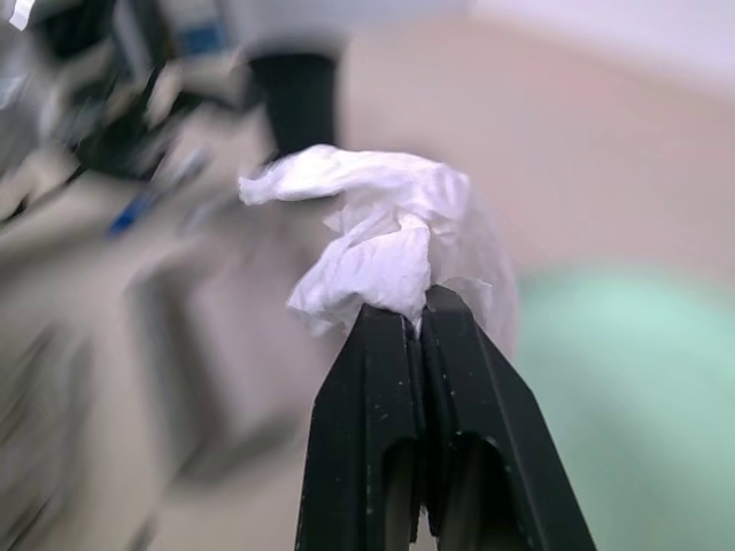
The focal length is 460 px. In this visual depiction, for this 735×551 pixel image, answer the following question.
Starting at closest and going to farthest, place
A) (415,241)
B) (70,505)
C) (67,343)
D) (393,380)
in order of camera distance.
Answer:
(393,380)
(415,241)
(70,505)
(67,343)

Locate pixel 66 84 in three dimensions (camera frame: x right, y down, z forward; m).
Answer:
(-0.183, -0.119, 0.274)

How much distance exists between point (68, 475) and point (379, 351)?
0.231 metres

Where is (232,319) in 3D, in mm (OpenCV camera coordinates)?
(-84, 28, 294)

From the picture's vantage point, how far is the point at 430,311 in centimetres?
7.7

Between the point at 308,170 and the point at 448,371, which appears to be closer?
the point at 448,371

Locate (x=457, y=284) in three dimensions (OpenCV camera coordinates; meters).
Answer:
(0.022, 0.002, 0.103)

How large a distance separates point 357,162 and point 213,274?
0.241m

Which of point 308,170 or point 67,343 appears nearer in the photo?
point 308,170

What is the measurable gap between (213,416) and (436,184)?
191 mm

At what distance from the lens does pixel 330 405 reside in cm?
6.4

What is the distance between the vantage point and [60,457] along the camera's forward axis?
230mm

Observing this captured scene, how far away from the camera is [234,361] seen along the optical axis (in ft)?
0.879

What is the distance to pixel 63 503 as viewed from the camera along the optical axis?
0.211 metres

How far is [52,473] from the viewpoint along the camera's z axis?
0.223 metres

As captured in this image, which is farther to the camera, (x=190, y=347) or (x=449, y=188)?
(x=190, y=347)

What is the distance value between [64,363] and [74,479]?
8.6 cm

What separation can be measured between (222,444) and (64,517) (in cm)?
7.6

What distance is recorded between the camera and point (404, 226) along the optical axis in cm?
9.6

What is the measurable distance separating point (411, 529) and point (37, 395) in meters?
0.280

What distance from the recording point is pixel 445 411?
0.205 feet

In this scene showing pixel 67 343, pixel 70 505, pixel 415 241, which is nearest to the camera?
pixel 415 241

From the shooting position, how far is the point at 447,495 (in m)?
0.063
